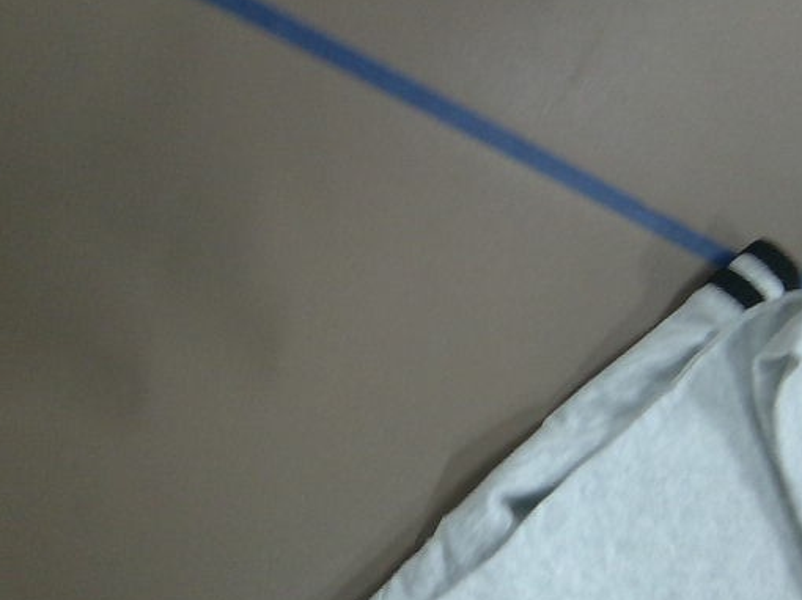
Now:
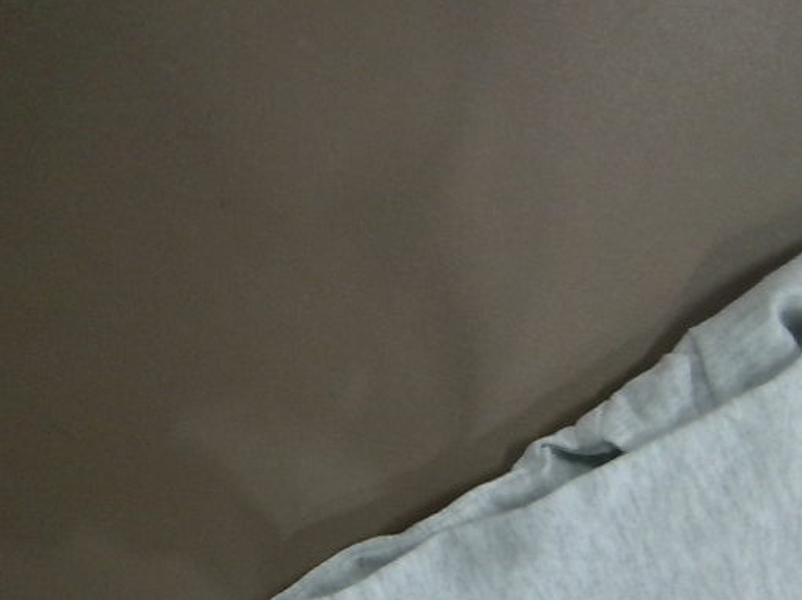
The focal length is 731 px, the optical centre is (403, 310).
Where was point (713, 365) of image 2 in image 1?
[455, 548]
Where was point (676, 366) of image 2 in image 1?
[432, 551]
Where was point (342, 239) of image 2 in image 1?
[175, 511]
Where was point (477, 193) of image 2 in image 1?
[271, 458]
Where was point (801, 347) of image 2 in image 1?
[516, 524]
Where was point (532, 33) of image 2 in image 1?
[295, 343]
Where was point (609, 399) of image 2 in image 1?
[388, 582]
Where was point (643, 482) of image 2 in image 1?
out of view
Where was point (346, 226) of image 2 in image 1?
[178, 501]
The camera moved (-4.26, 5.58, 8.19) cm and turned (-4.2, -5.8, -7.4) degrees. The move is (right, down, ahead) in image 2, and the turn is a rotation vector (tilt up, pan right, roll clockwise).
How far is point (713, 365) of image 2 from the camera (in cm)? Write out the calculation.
Match in image 1: (455, 548)
Lens distortion: small
Corrected for the turn = (455, 548) rotated by (4.2, 5.8, 7.4) degrees = (501, 502)
Parallax in x = 501 - 713 = -212 px
Pixels from centre = 501 - 403 = 98 px
Depth = (focal length * move right - pixels from centre * move ahead) / parallax = (731 * (-4.26) - 98 * 8.19) / (-212) = (-3114.06 - 802.62) / (-212) = -3916.68 / (-212) = 18.5 cm
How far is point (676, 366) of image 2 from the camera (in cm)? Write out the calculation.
Match in image 1: (432, 551)
Lens distortion: small
Corrected for the turn = (432, 551) rotated by (4.2, 5.8, 7.4) degrees = (478, 501)
Parallax in x = 478 - 676 = -198 px
Pixels from centre = 478 - 403 = 75 px
Depth = (focal length * move right - pixels from centre * move ahead) / parallax = (731 * (-4.26) - 75 * 8.19) / (-198) = (-3114.06 - 614.25) / (-198) = -3728.31 / (-198) = 18.8 cm
